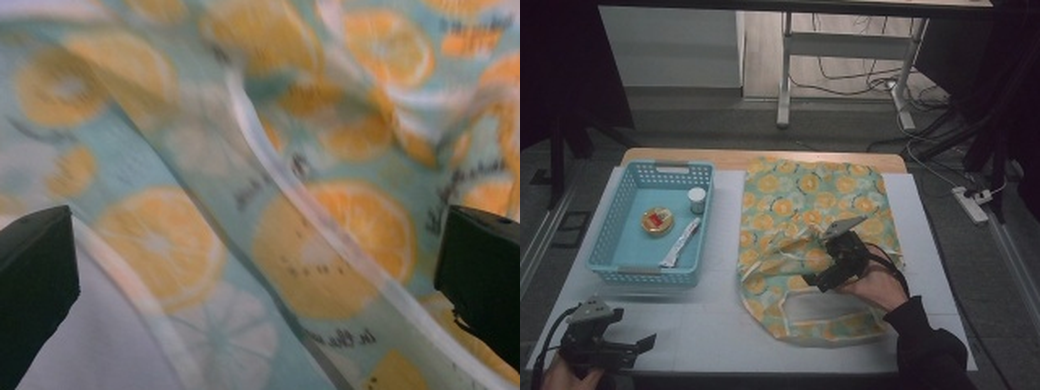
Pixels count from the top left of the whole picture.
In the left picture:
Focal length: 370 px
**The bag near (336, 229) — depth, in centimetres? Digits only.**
14.9

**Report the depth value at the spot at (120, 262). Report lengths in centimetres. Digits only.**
14.1

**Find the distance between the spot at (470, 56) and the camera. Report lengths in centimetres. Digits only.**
18.5

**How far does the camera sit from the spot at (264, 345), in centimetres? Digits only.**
13.4

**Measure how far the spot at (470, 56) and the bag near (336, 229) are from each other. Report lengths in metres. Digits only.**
0.112

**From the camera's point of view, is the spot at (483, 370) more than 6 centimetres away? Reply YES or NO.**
YES

